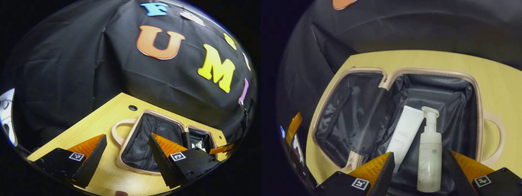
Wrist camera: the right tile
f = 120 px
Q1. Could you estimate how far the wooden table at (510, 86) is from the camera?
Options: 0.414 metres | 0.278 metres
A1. 0.278 metres

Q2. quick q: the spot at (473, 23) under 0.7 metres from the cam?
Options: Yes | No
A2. Yes

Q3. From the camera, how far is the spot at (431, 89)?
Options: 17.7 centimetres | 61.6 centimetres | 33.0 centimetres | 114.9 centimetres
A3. 33.0 centimetres

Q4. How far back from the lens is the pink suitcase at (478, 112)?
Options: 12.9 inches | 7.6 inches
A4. 7.6 inches

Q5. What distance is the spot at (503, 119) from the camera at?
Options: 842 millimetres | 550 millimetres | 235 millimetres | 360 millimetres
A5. 235 millimetres

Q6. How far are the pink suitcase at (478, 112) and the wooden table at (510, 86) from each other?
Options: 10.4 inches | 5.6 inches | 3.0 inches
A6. 10.4 inches

